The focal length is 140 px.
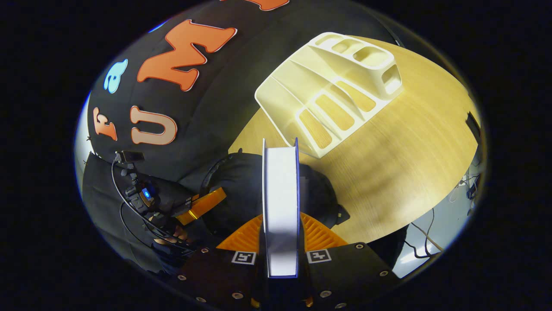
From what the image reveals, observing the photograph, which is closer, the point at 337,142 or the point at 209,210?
the point at 209,210

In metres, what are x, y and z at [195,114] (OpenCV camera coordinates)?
(-0.387, -0.243, 0.544)

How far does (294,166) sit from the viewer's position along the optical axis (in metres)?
0.129

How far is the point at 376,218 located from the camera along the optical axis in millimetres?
213

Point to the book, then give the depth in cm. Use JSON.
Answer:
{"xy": [280, 194], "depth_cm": 12.2}

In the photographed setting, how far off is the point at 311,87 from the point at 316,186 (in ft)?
1.134

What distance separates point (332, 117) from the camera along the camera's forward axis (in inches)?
14.04

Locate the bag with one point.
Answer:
(241,190)

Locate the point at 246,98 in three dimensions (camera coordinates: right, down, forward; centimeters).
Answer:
(-14.2, -32.8, 59.1)

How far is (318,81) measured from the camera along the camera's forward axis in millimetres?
362

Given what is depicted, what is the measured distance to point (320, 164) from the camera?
0.360m

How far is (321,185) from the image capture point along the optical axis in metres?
0.316

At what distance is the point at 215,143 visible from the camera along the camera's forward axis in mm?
798

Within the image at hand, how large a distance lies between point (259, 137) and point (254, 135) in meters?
0.048

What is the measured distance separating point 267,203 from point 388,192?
0.841 ft

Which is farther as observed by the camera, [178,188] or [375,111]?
[178,188]

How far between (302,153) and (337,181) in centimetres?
15.2

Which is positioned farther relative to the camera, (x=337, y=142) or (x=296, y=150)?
(x=337, y=142)

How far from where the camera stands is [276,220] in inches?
4.49
